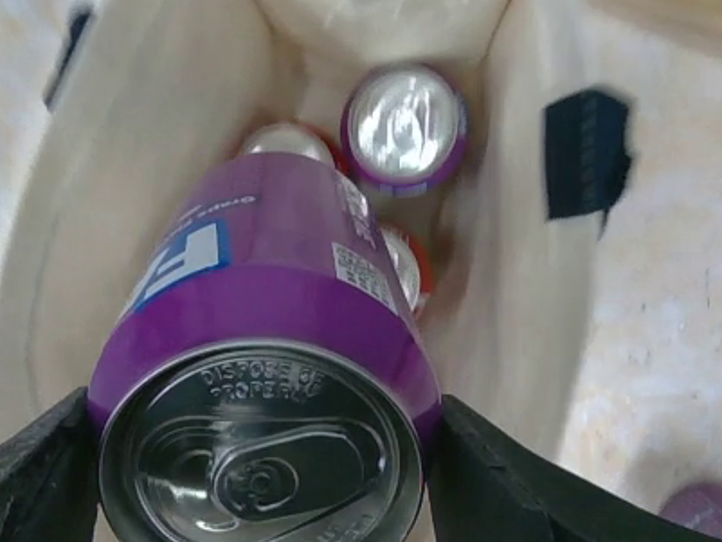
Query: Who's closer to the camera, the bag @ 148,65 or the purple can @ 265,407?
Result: the purple can
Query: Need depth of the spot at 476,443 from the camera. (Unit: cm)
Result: 11.3 centimeters
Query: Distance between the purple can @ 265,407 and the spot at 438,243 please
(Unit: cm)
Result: 34.7 centimeters
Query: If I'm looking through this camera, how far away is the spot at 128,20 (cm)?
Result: 23.3 centimeters
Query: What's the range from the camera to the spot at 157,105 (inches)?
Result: 10.8 inches
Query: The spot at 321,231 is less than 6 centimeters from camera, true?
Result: no
